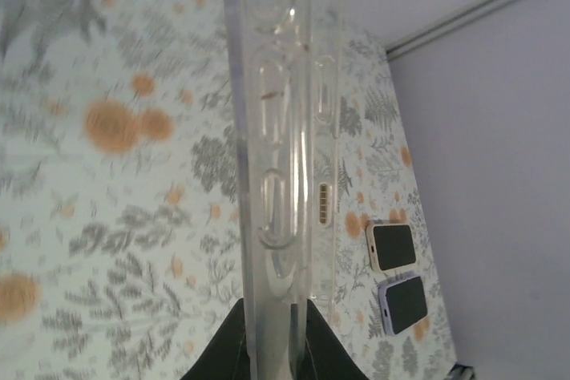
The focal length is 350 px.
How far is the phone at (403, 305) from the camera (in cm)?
54.3
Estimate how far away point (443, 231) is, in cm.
76.3
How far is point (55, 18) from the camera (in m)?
0.271
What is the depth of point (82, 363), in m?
0.236
